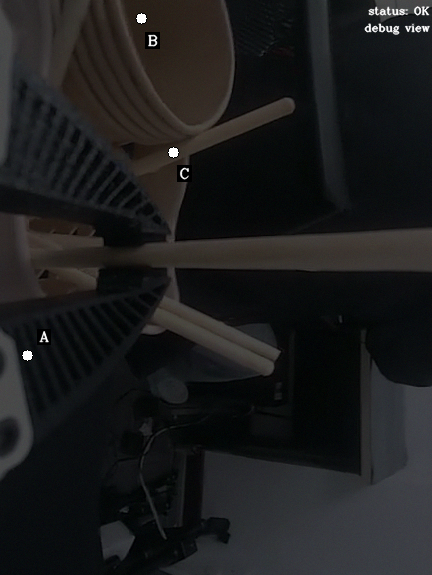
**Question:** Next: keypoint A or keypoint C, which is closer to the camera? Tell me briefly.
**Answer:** Of keypoint A and keypoint C, nearest the camera position is keypoint A.

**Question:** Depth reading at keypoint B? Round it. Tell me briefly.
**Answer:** Relative to the camera, keypoint B sits at a depth of 8 in.

